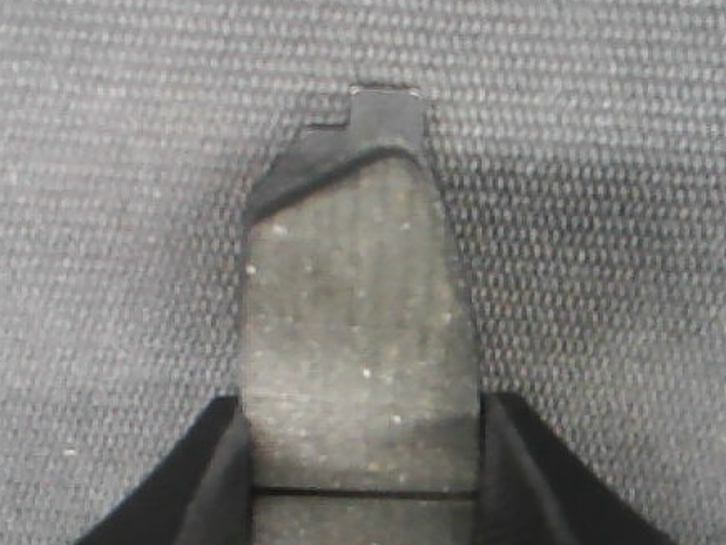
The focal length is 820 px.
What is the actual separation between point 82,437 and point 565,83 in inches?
3.86

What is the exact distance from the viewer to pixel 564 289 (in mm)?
131

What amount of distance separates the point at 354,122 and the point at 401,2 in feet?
0.069

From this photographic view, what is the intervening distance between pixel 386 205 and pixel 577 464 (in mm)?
39

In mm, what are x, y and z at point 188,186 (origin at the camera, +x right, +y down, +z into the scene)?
(-28, -14, 130)

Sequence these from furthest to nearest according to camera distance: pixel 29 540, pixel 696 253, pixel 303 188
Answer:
pixel 29 540, pixel 696 253, pixel 303 188

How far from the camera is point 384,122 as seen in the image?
4.50 inches

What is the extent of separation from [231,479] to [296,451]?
0.036ft

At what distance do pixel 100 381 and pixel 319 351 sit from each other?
51 millimetres

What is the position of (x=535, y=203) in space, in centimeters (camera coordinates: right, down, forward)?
(2.7, -1.1, 12.6)

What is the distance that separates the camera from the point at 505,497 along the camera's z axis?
0.334 ft

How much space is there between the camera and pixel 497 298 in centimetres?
13.4

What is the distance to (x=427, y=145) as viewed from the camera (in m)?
0.124

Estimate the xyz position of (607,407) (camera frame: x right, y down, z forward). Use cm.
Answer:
(4.0, 2.2, 13.7)

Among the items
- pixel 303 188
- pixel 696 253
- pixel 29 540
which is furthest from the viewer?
pixel 29 540

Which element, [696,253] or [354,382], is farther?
[696,253]

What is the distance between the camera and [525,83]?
122 millimetres

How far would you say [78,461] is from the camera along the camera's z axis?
143 millimetres

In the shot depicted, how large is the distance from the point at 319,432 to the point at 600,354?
0.171 feet

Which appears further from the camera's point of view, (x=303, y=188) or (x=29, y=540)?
(x=29, y=540)

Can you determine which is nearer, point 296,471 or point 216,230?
point 296,471

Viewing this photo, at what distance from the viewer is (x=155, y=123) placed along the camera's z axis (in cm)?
12.6

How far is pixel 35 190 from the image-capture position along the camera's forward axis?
0.128 meters
